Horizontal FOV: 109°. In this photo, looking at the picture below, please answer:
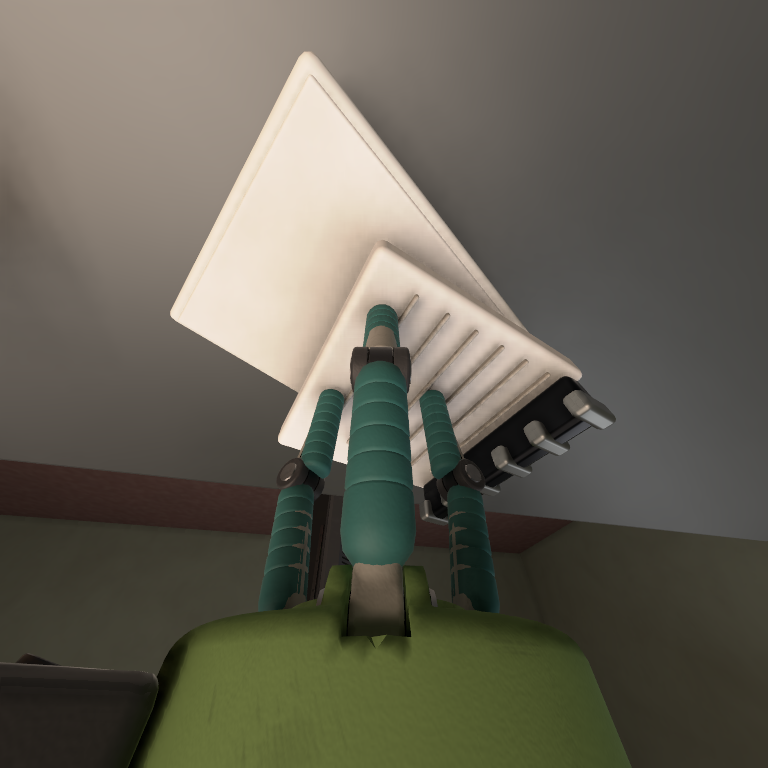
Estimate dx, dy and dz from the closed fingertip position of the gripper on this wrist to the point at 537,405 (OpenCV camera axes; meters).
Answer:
(0.086, 0.010, 0.017)

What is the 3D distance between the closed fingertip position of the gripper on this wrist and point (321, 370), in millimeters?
34

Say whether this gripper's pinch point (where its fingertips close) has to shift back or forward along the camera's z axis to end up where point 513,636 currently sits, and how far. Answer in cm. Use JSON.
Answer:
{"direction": "back", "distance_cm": 9.7}

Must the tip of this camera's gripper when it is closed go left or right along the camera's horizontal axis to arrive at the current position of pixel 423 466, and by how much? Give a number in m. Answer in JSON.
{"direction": "right", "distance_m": 0.030}

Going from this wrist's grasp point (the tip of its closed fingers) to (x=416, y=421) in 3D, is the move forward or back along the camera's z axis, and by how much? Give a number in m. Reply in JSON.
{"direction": "forward", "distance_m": 0.034}

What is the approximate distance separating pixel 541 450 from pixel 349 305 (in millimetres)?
123

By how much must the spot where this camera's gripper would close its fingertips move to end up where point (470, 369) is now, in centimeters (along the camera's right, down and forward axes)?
(4.6, -1.0, 0.8)

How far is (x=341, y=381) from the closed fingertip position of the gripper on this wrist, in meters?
0.025

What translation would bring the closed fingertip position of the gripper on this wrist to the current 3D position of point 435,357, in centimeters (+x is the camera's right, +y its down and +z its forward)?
(2.7, -1.6, 0.3)

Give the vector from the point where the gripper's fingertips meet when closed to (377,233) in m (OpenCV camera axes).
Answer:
(-0.002, -0.072, -0.007)

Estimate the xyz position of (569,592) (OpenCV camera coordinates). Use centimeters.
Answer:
(151.0, 169.7, 219.9)

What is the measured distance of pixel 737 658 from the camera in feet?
4.381

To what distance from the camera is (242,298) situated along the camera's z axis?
14.4 centimetres

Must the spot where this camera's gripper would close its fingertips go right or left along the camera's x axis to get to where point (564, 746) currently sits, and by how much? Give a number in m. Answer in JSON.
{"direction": "right", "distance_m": 0.021}

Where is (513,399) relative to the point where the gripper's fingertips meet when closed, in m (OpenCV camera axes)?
(0.075, 0.007, 0.021)

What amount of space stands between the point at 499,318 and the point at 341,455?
0.131 metres

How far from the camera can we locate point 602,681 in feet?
6.117

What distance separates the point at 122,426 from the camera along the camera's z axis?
0.973ft

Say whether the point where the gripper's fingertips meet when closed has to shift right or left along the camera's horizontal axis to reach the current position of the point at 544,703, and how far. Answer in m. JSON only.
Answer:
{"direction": "right", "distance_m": 0.020}

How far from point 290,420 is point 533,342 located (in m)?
0.142
